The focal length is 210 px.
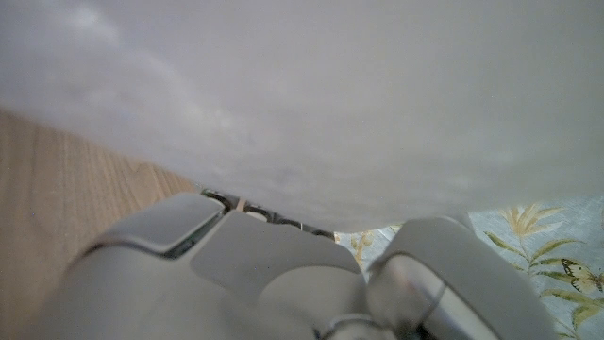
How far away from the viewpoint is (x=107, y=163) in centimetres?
19.1

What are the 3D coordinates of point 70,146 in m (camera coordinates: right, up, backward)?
(-0.189, 0.023, -0.169)

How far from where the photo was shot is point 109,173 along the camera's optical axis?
18.4 centimetres

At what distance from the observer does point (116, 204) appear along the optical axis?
16.5 cm

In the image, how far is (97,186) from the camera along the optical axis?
16.3 centimetres

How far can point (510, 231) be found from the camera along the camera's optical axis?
0.400 m

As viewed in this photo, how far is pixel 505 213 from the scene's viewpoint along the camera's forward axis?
0.412 m

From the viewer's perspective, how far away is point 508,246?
393 millimetres

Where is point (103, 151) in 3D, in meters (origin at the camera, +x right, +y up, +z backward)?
(-0.191, 0.023, -0.198)

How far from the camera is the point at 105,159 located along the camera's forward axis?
0.631 feet

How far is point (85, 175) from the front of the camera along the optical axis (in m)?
0.161
